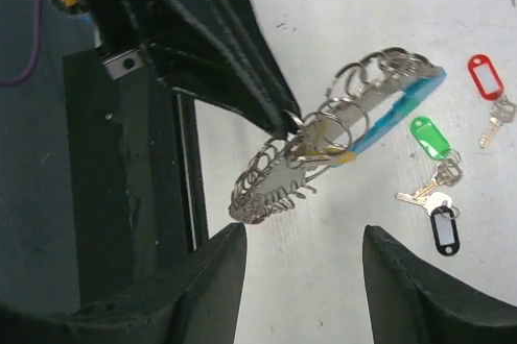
Any idea how far the red-tagged key seen at (483,70) is from the green-tagged key seen at (424,131)? Answer: 84 millimetres
Give me the width of the red-tagged key seen at (483,70), please. Answer: 24 millimetres
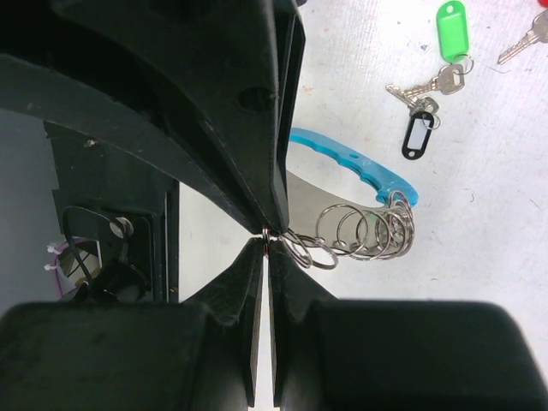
Any idea how far the green tag seen at (451,25) is from the black-tagged key seen at (421,122)? Answer: 83 millimetres
Give me the width of the black-tagged key, please. Answer: 24 millimetres
